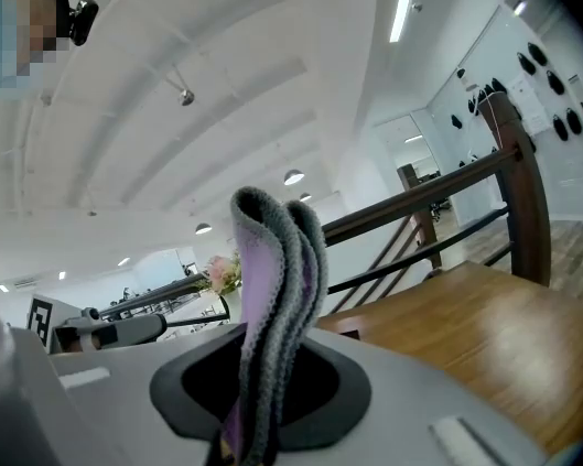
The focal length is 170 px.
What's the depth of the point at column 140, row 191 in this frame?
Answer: 4.09 metres
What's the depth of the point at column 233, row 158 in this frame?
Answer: 4.69 metres
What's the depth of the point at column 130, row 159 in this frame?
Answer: 2.92 metres
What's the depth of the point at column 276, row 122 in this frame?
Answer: 4.02 metres
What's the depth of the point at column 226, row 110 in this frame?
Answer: 3.20 metres
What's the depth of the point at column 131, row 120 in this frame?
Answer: 2.11 metres
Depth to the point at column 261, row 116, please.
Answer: 3.69 metres
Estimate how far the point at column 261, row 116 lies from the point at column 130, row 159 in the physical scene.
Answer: 3.52 metres
